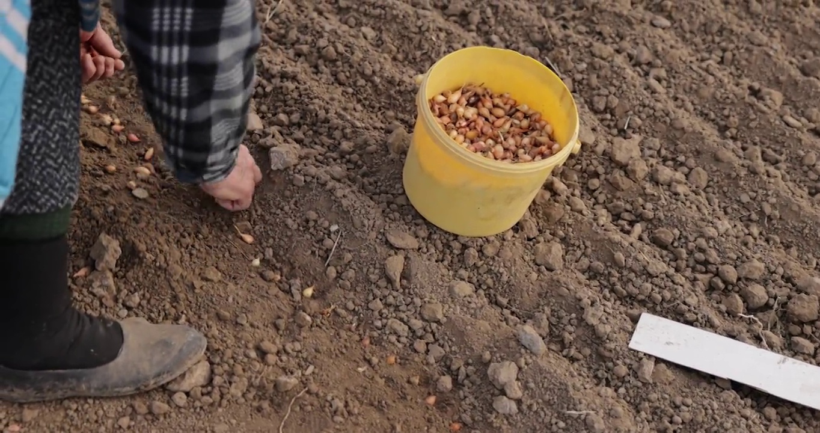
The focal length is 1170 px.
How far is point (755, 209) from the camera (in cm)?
173.7
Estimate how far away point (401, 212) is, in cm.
165.3
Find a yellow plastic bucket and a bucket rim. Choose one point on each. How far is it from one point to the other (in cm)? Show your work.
Yellow plastic bucket: pixel (473, 175), depth ≈ 152.1 cm
Bucket rim: pixel (477, 157), depth ≈ 148.6 cm
Offset in the image plane ≈ 2.2 cm
Depth offset = 152.1 − 148.6 = 3.5 cm
Straight-line distance = √(offset in the image plane² + depth offset²) = √(2.2² + 3.5²) = 4.1 cm
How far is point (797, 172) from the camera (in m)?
1.791
